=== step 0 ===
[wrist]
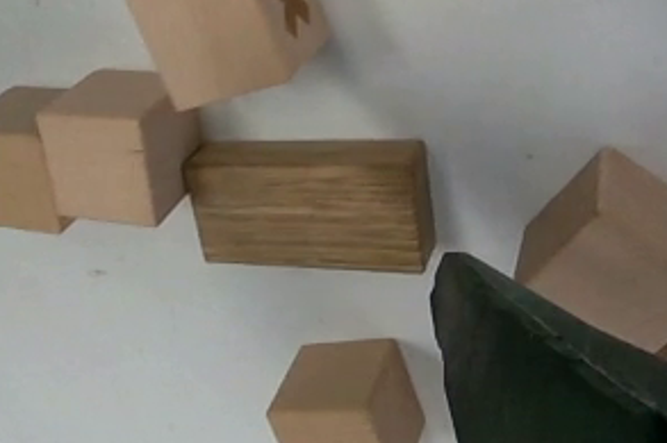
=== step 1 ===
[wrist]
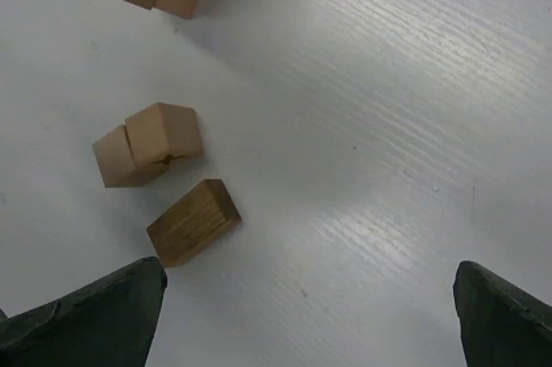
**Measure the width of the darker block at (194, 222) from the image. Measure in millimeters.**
34

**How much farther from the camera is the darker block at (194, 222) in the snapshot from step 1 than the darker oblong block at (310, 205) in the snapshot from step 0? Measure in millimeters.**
89

